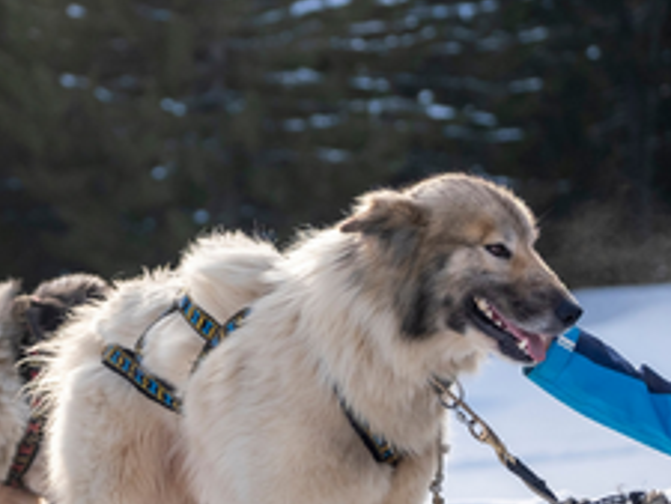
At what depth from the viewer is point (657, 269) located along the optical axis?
22930 millimetres

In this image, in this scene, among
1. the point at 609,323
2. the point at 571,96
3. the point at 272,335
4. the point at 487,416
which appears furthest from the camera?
the point at 571,96

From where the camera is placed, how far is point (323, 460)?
9.96ft

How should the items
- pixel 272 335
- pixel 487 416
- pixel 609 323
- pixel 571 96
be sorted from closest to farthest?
pixel 272 335, pixel 487 416, pixel 609 323, pixel 571 96

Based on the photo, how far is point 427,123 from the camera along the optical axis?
20.5 meters

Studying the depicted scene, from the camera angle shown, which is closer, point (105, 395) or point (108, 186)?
point (105, 395)

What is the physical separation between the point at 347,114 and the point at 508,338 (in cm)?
1674

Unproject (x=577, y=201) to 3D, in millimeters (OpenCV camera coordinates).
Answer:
(3866, -808, 22887)

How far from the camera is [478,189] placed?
3.14m

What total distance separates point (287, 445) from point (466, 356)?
1.47 feet

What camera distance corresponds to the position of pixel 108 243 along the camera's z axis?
1903cm

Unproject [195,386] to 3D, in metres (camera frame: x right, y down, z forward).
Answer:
(-0.33, 0.32, 3.27)

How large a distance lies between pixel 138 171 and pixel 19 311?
1456 cm

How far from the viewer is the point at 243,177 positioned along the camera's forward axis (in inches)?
764

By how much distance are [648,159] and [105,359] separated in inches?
823

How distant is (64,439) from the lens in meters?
3.56

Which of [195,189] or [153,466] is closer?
[153,466]

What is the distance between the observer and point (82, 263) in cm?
1989

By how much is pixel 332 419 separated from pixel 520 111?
1884cm

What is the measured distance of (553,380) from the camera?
10.8ft

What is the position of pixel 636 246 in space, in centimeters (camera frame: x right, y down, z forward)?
(487, -9, 2317)

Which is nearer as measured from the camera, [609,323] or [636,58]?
[609,323]

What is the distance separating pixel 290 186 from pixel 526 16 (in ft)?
16.4
